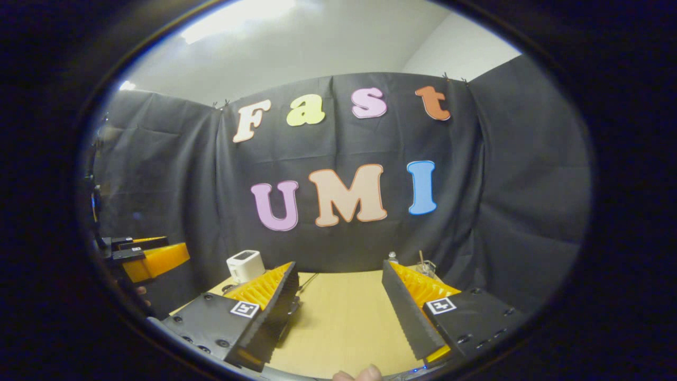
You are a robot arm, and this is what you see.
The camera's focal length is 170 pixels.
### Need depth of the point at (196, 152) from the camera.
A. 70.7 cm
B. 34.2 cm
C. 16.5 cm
A

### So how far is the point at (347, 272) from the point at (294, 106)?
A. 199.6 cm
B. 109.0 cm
B

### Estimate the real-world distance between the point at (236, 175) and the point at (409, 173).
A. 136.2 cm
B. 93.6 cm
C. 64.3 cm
B

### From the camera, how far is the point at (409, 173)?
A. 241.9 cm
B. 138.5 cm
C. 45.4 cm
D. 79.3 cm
D

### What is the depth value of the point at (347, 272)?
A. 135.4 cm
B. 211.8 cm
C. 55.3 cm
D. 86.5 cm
D

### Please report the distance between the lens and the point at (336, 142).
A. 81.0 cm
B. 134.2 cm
A

